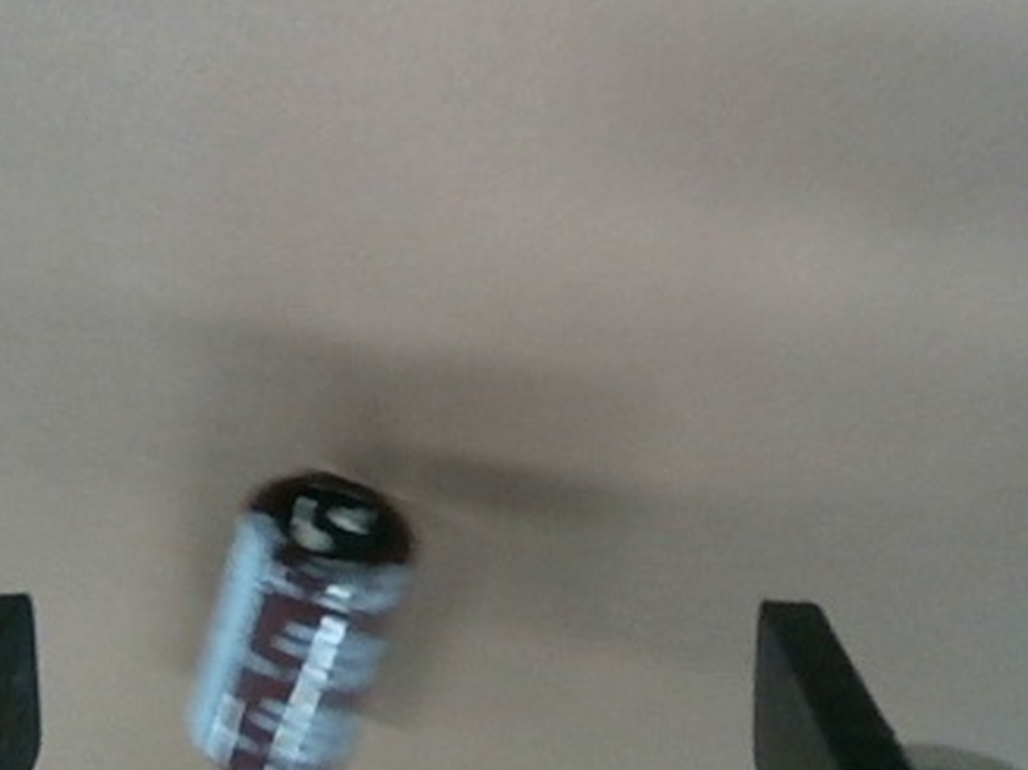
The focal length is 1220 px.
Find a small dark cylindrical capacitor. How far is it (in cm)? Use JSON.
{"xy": [303, 636], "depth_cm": 20.2}
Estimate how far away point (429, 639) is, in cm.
23.3
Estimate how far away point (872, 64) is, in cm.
19.2
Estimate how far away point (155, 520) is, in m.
0.236
